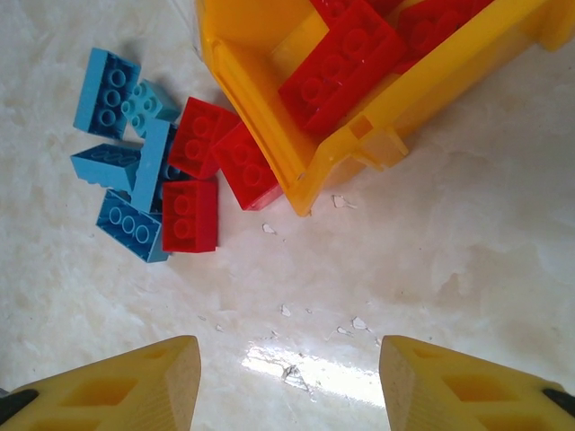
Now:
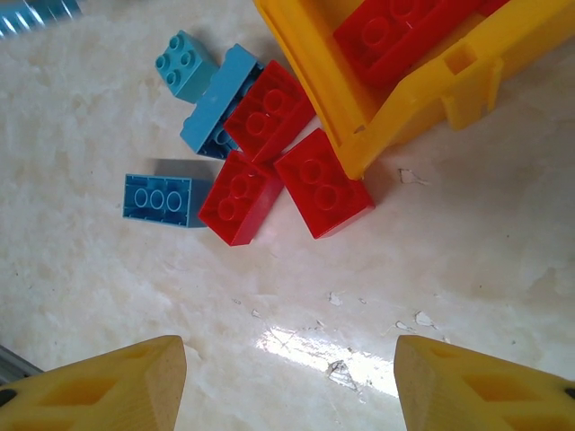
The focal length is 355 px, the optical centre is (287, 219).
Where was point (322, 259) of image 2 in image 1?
[274, 276]
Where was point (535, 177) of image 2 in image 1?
[437, 199]
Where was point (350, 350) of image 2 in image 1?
[301, 355]
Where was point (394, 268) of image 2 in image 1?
[333, 280]
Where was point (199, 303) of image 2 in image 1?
[168, 322]
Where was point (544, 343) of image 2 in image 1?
[453, 337]
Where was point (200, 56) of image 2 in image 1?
[161, 101]
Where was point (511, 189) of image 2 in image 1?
[420, 209]
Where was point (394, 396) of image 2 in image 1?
[340, 393]
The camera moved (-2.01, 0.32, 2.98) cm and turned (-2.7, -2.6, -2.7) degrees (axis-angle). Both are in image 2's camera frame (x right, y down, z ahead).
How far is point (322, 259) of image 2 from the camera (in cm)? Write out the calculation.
Match in image 1: (274, 276)
Lens distortion: small
Without the rotation = (274, 276) rotated by (2.7, 2.6, 2.7) degrees = (288, 259)
Shift in x = 288 - 322 = -34 px
Pixels from centre = 288 - 287 = 1 px
Depth = (focal length · move right - pixels from centre · move ahead) / shift = (355 · (-2.01) - 1 · 2.98) / (-34) = (-713.55 - 2.98) / (-34) = -716.53 / (-34) = 21.1 cm
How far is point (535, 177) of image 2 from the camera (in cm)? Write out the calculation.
Match in image 1: (437, 199)
Lens distortion: small
Without the rotation = (437, 199) rotated by (2.7, 2.6, 2.7) degrees = (458, 189)
Shift in x = 458 - 535 = -77 px
Pixels from centre = 458 - 287 = 171 px
Depth = (focal length · move right - pixels from centre · move ahead) / shift = (355 · (-2.01) - 171 · 2.98) / (-77) = (-713.55 - 509.58) / (-77) = -1223.13 / (-77) = 15.9 cm
